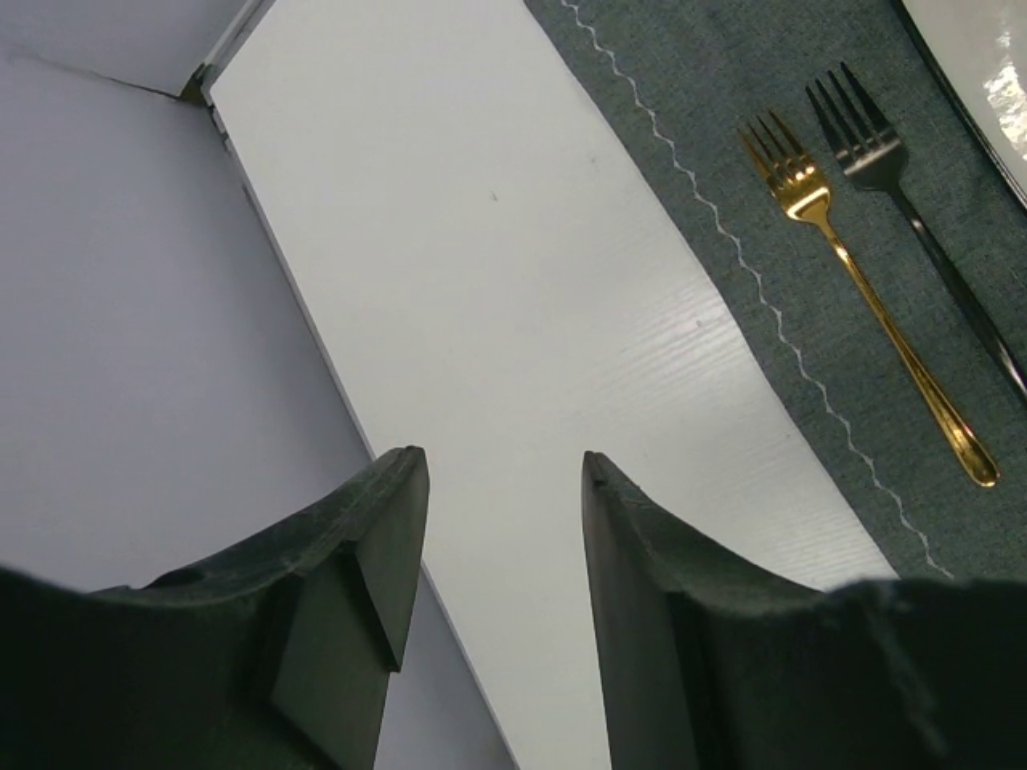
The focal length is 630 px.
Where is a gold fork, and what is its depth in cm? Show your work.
Location: (793, 177)
Opposite edges: (762, 132), (996, 481)
Apparent size = √((996 − 762)² + (481 − 132)²) = 420 px
Actual size ≈ 20.6 cm
Distance from the camera = focal length × actual size ÷ apparent size = 630 × 20.6 ÷ 420 = 30.9 cm
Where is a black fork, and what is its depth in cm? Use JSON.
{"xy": [872, 153], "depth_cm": 29.9}
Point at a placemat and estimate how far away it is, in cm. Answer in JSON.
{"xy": [682, 71], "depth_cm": 34.0}
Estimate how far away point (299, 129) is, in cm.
49.2
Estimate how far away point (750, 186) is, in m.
0.332
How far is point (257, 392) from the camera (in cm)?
50.3
